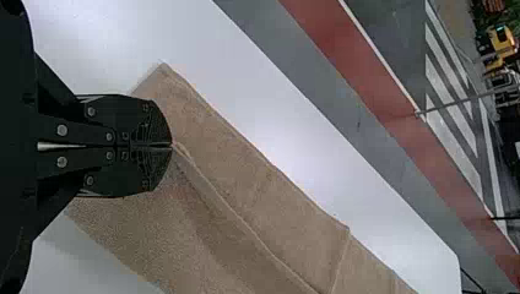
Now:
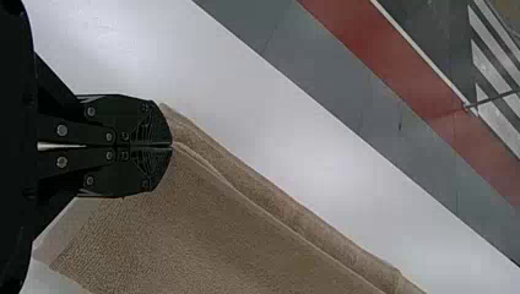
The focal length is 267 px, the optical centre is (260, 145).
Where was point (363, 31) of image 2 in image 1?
[333, 32]
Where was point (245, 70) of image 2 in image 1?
[232, 43]
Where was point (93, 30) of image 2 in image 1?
out of view
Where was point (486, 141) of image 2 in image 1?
[430, 145]
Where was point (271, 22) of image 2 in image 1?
[248, 12]
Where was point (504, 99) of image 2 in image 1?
[447, 109]
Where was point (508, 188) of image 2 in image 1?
[444, 187]
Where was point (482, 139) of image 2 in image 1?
[427, 143]
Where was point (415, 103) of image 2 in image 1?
[373, 105]
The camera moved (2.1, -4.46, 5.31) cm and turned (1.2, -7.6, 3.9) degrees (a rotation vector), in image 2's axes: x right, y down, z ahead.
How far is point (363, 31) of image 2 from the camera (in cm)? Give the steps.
Match in image 1: (333, 32)
Lens distortion: small
Corrected for the turn = (333, 32) rotated by (-1.2, 7.6, -3.9) degrees = (364, 28)
Shift in y = 28 - 31 = -3 px, too small to triangulate
Depth by eye ≈ 222.7 cm
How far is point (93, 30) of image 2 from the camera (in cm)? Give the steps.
Match in image 1: out of view, so can't triangulate
Depth by eye ≈ 26.6 cm
